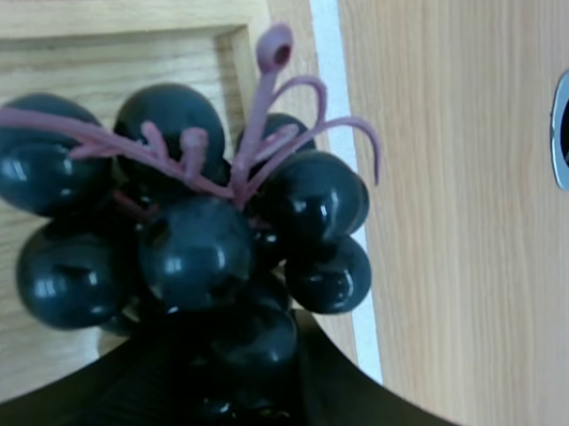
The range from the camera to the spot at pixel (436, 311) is two hundred six millimetres.
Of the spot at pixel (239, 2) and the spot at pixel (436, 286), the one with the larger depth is the spot at pixel (436, 286).
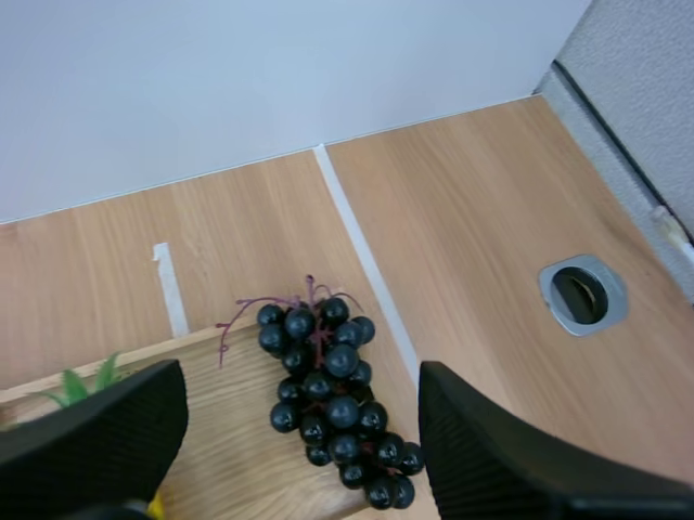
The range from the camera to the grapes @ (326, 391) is two hundred sixty-seven millimetres.
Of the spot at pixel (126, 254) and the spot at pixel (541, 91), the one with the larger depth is the spot at pixel (541, 91).
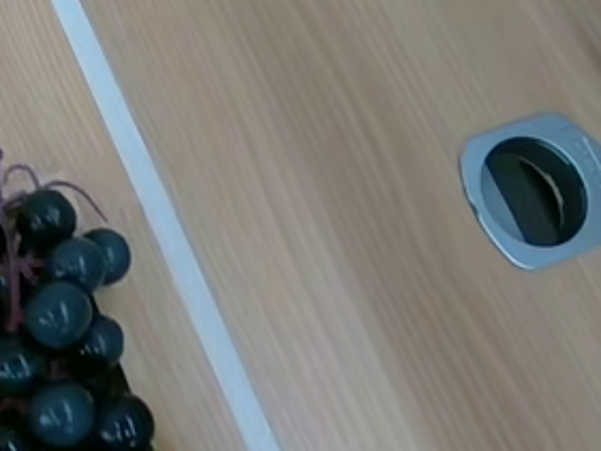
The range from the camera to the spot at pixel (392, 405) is three hundred forty-six millimetres.
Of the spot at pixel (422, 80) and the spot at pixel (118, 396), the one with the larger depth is the spot at pixel (422, 80).
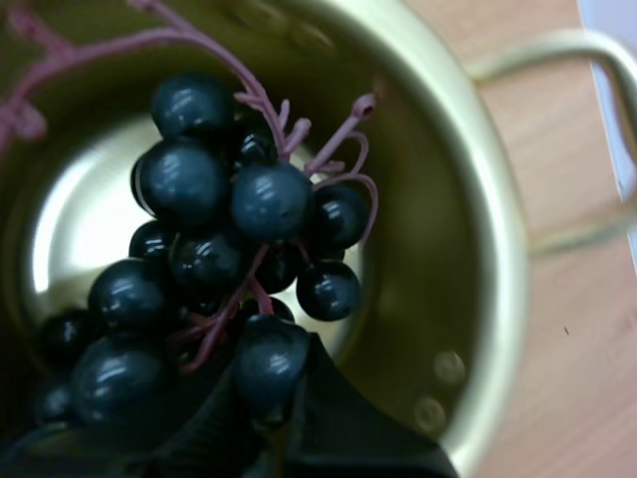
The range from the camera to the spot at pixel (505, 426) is one hundred ninety-five millimetres.
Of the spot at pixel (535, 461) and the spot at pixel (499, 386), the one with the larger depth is the spot at pixel (535, 461).
